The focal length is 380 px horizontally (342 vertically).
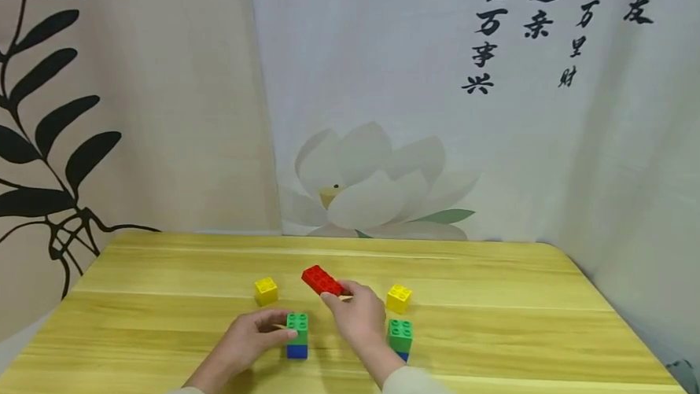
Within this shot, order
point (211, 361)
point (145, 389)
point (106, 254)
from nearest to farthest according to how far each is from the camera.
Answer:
point (211, 361) < point (145, 389) < point (106, 254)

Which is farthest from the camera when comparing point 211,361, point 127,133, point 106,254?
point 106,254

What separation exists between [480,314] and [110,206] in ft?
2.529

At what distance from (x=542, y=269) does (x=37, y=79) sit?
1006 mm

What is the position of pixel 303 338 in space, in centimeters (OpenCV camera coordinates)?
(-6.9, 22.8, 57.0)

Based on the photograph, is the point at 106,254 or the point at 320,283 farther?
the point at 106,254

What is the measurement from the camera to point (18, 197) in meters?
0.518

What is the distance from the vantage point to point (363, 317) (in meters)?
0.509

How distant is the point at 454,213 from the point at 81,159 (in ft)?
2.501

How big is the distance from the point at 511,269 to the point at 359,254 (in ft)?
0.994

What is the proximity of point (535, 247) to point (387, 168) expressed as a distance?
1.281 ft

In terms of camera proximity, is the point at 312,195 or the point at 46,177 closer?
the point at 46,177

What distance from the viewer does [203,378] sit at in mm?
450

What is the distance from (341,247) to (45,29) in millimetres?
691

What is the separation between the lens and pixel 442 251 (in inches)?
33.60

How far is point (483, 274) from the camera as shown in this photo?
80.1cm

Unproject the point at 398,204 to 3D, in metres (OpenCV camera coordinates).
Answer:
(0.101, 0.015, 0.821)

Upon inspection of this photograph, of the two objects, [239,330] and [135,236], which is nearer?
[239,330]

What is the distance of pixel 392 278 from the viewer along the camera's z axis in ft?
2.498

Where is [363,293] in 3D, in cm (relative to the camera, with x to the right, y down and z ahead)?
(1.7, 14.7, 54.5)

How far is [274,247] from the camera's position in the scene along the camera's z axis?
2.677ft

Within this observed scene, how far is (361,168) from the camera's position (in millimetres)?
759

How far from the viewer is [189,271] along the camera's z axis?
73.2 centimetres
